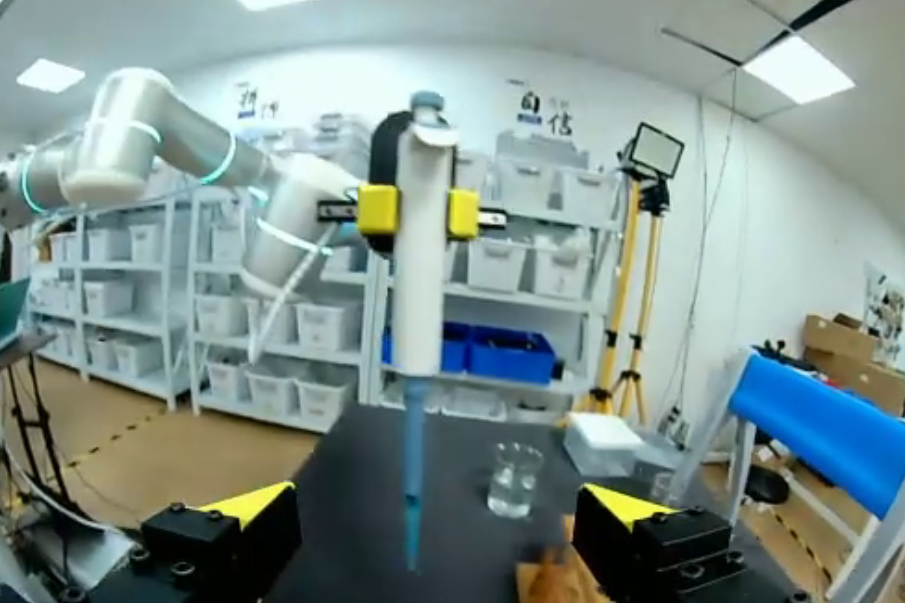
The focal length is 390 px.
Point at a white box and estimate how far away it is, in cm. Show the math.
Location: (496, 260)
Opposite edges: (467, 261), (522, 268)
Size in the image = sqrt((522 - 467)^2 + (268 - 261)^2) = 55 px
Real size: about 25.6 cm
Distance = focal length * real size / size in the image = 390 * 25.6 / 55 = 181.5 cm
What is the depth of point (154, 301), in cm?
251.2
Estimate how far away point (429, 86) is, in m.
2.115
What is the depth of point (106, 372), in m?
2.208
